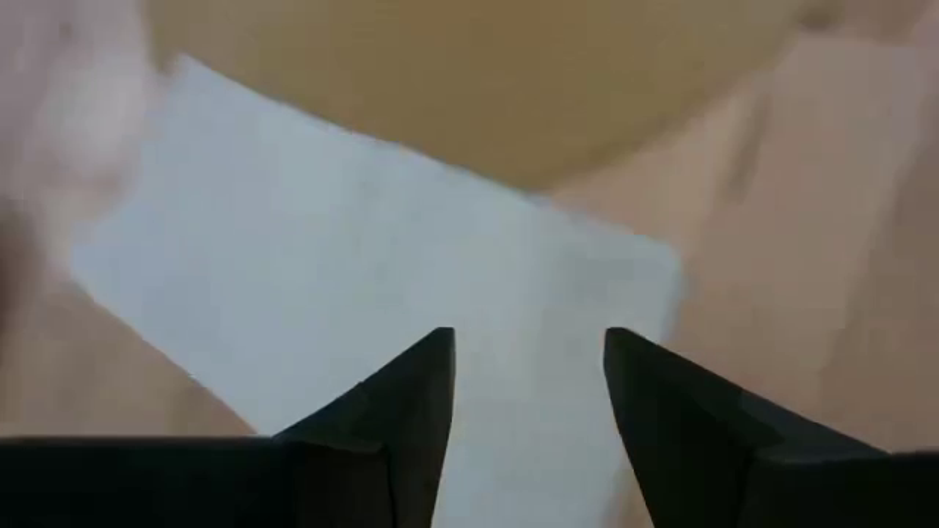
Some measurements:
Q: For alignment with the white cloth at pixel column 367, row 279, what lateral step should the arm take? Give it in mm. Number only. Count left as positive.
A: 53
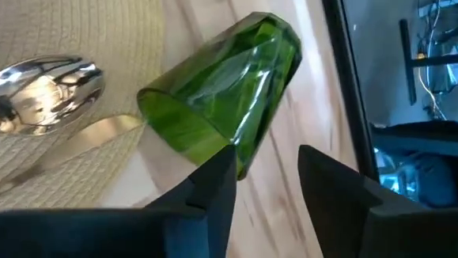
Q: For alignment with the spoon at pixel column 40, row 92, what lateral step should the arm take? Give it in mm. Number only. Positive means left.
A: 121
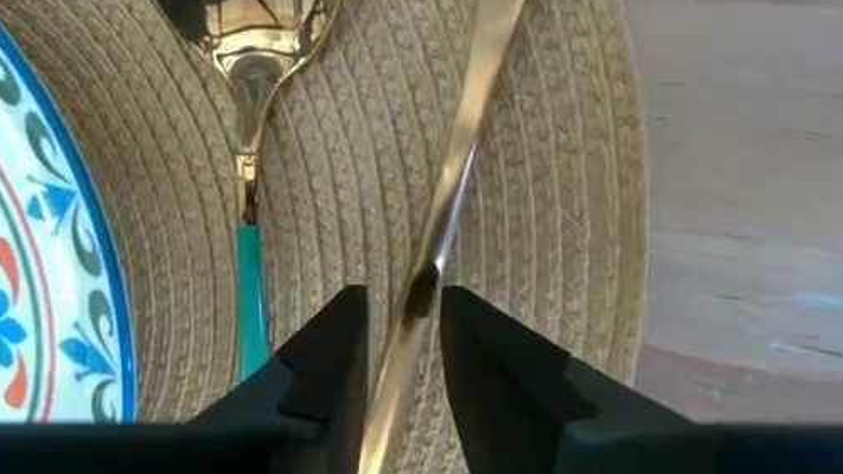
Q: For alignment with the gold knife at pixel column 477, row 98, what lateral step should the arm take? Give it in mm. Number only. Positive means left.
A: -10
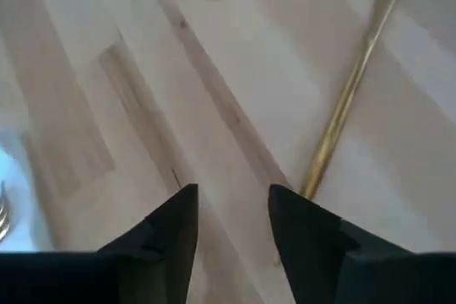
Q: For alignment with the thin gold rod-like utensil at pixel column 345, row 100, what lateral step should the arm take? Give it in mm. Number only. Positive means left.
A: -62
